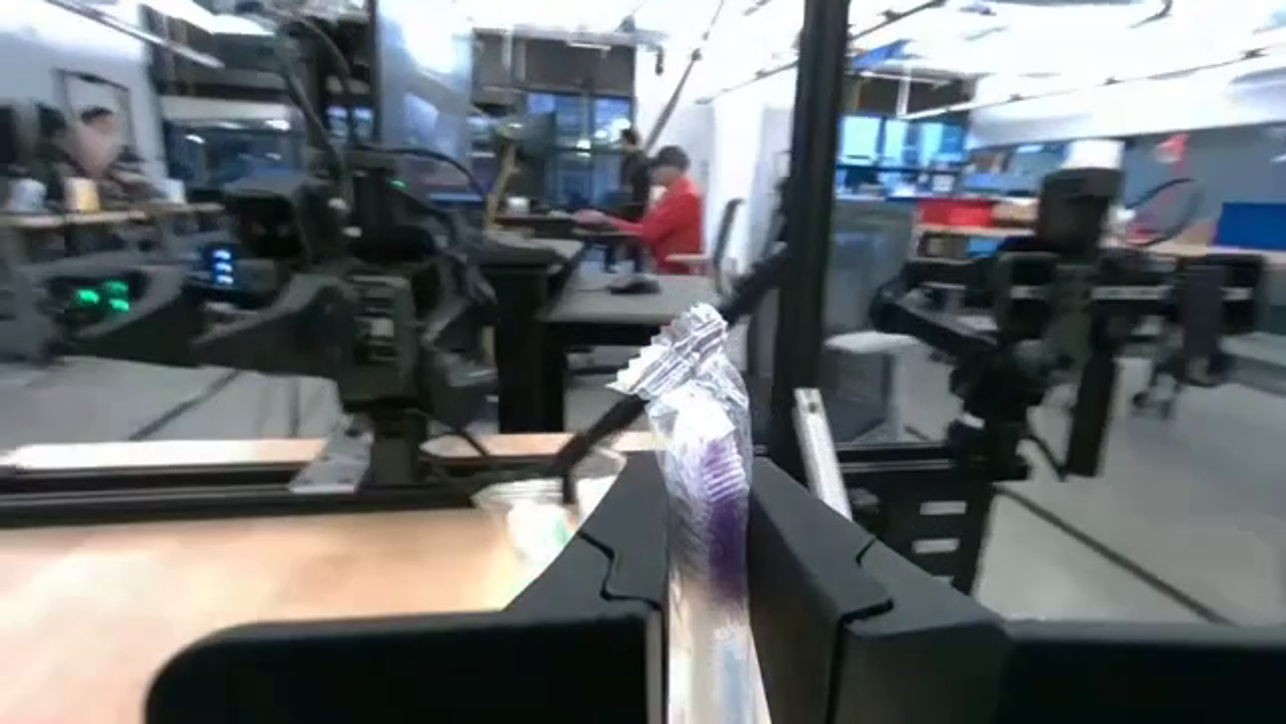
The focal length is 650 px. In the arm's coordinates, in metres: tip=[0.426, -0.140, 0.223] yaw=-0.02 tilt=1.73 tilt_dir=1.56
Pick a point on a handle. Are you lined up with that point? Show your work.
Handle: pixel (708, 527)
Going straight down, the gripper lands at: (708, 481)
Error right in the picture ≈ -0.001 m
Error up in the picture ≈ -0.016 m
Picture right, in the arm's axes = (cos(yaw), sin(yaw)) = (cos(-0.02), sin(-0.02)) = (1.000, -0.020)
Picture up, in the arm's axes = (-sin(yaw), cos(yaw)) = (0.020, 1.000)
Move = error right * picture right + error up * picture up = -0.001 * (1.000, -0.020) + (-0.016) * (0.020, 1.000) = (-0.001, -0.016) m
New position = tip + move = (0.426, -0.140) + (-0.001, -0.016) = (0.425, -0.156) m
Length of the move = sqrt((-0.001)^2 + (-0.016)^2) = 0.016 m
Lined up (within 0.02 m)? 0.016 < 0.02, so yes
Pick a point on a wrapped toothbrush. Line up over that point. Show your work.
Wrapped toothbrush: pixel (702, 453)
Going straight down, the gripper lands at: (708, 481)
Error right in the picture ≈ -0.002 m
Error up in the picture ≈ -0.005 m, after correcting for the viewing angle (in raw pixels, the point is above the landing spot)
Picture right, in the arm's axes = (cos(yaw), sin(yaw)) = (cos(-0.02), sin(-0.02)) = (1.000, -0.020)
Picture up, in the arm's axes = (-sin(yaw), cos(yaw)) = (0.020, 1.000)
Move = error right * picture right + error up * picture up = -0.002 * (1.000, -0.020) + (-0.005) * (0.020, 1.000) = (-0.002, -0.005) m
New position = tip + move = (0.426, -0.140) + (-0.002, -0.005) = (0.424, -0.145) m
Length of the move = sqrt((-0.002)^2 + (-0.005)^2) = 0.005 m
Lined up before moving (within 0.02 m)? 0.005 < 0.02, so yes
